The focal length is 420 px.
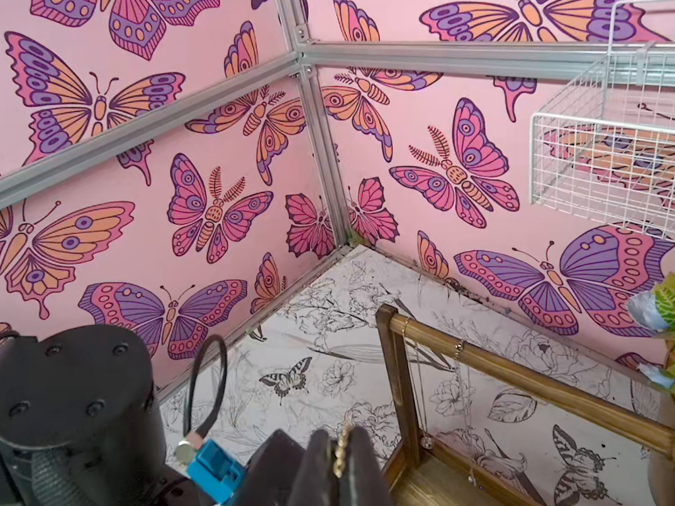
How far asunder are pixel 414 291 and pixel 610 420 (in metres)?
0.49

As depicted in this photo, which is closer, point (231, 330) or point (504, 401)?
point (504, 401)

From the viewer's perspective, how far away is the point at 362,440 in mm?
92

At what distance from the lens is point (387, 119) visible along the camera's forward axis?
0.72 meters

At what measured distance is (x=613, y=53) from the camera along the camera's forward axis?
1.283ft

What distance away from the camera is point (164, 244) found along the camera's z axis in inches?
28.61

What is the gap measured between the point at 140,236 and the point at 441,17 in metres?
0.56

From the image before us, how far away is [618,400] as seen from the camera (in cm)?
57.0

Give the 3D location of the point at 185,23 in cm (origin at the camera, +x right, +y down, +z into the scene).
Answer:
(-23.9, -33.7, 63.6)

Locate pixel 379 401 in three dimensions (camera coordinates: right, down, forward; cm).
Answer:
(6.1, 20.2, 64.7)

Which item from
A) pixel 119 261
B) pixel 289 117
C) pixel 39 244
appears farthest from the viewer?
pixel 289 117

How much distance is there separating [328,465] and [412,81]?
25.05 inches

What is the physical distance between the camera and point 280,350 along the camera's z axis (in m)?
0.76

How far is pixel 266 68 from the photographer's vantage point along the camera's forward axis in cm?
71.9

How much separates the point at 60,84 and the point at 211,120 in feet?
0.73

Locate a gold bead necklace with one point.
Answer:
(340, 450)

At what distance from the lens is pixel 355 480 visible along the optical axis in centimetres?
8.1

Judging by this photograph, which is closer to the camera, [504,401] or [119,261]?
[504,401]
